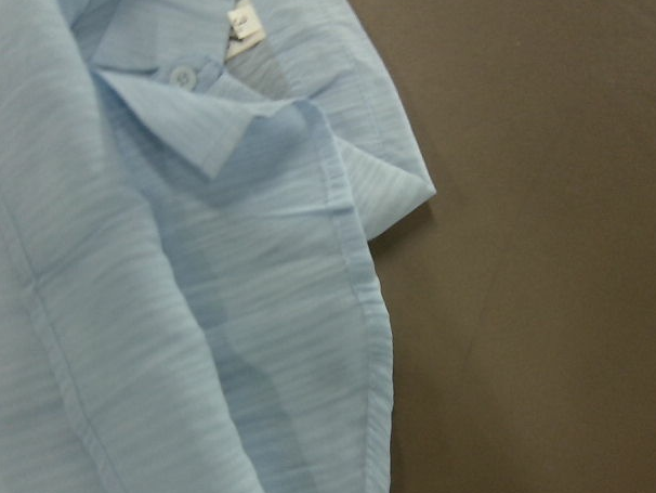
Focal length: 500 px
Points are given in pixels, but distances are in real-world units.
How distant is the spot at (141, 368) from the spot at (274, 139)?
0.107 metres
Not the pixel distance, the real one: how far is the spot at (234, 211) from the spot at (172, 309)?
0.046 metres
dist the spot at (332, 272) to the spot at (201, 256)?
0.055 metres
Depth estimate for the spot at (332, 272), please.
0.191 metres
the spot at (141, 368) vs the spot at (629, 40), which is further away
the spot at (629, 40)
Find the depth of the spot at (201, 256).
0.204 metres
Quick one: depth of the spot at (234, 211)?
0.208 metres
